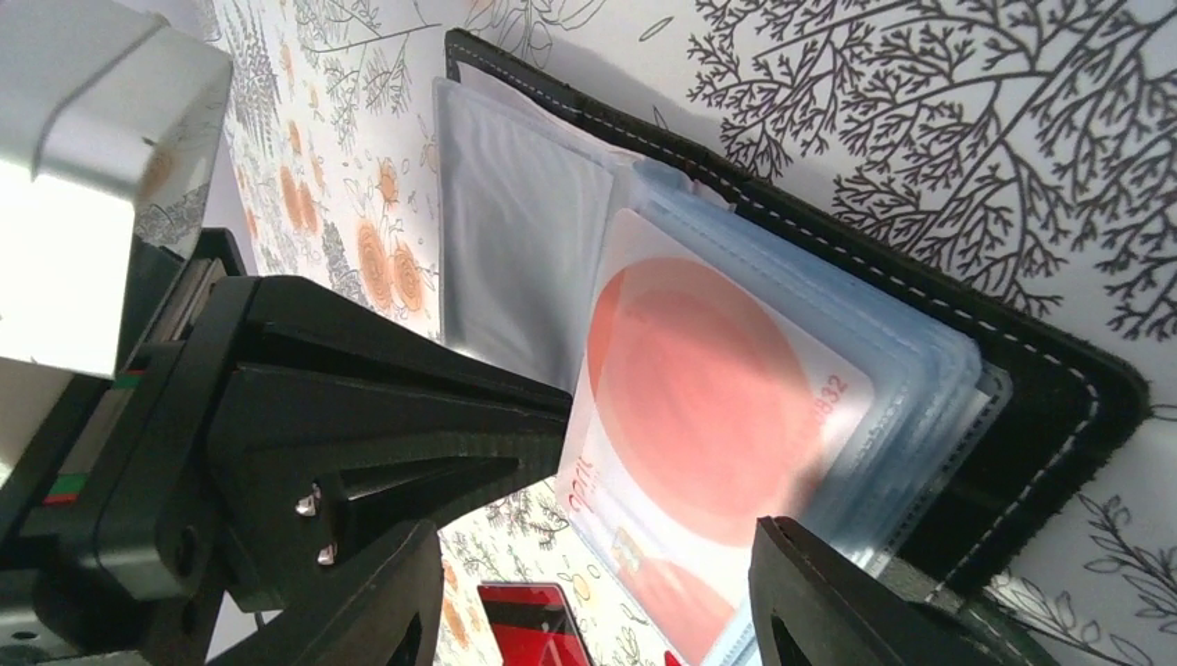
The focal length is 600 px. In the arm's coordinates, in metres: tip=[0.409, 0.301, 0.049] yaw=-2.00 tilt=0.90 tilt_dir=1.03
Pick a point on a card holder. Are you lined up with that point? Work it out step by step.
Card holder: at (1072, 394)
Going straight down, the gripper lands at: (709, 492)
Error right in the picture ≈ 0.046 m
Error up in the picture ≈ 0.033 m
Picture right, in the arm's axes = (cos(yaw), sin(yaw)) = (cos(-2.00), sin(-2.00)) = (-0.416, -0.909)
Picture up, in the arm's axes = (-sin(yaw), cos(yaw)) = (0.909, -0.416)
Move = error right · picture right + error up · picture up = 0.046 · (-0.416, -0.909) + 0.033 · (0.909, -0.416) = (0.011, -0.056) m
New position = tip + move = (0.409, 0.301) + (0.011, -0.056) = (0.420, 0.245) m
Distance to move = √(0.011² + (-0.056)²) = 0.057 m
Lined up (within 0.02 m)? 0.057 ≥ 0.02, so no
